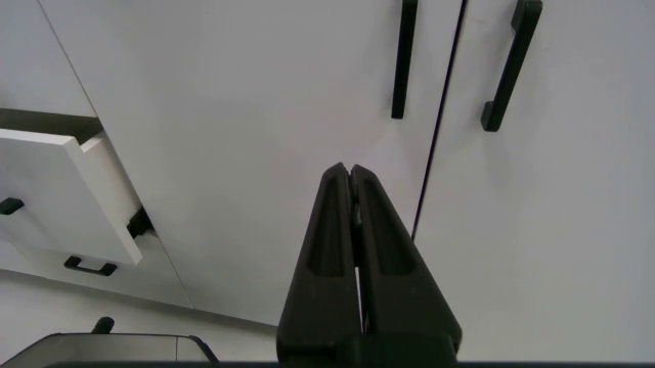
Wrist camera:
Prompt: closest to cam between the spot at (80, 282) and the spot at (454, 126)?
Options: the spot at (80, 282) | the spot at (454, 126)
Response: the spot at (454, 126)

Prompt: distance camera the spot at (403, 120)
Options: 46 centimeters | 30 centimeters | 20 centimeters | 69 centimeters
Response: 30 centimeters

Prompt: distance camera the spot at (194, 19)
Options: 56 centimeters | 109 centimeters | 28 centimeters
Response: 28 centimeters

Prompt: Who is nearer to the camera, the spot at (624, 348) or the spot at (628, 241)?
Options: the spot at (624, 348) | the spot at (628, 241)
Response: the spot at (628, 241)

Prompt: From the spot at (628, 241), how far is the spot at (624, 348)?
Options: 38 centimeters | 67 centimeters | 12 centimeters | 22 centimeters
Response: 22 centimeters

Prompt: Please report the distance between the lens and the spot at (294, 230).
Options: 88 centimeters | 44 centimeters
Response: 44 centimeters

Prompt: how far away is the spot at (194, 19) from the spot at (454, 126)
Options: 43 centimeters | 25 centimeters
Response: 25 centimeters

